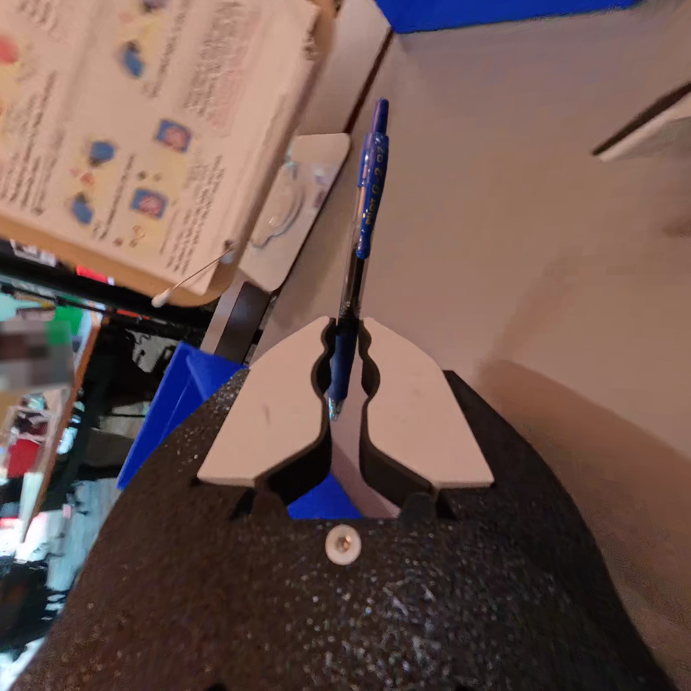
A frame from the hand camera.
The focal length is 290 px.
Compute the depth of the blue retractable pen near column 368, row 209 in camera coordinates. Use centimeters. Answer: 11.4 cm.
At what distance from the camera does the white table near column 523, row 261 appear in centimeters? Answer: 20.3 cm.
From the camera, how far is pixel column 41, row 544 in centimeters? Answer: 427.8 cm.
I want to know how far pixel column 254, row 686 is from the camera. Use centimeters. Answer: 3.6 cm.
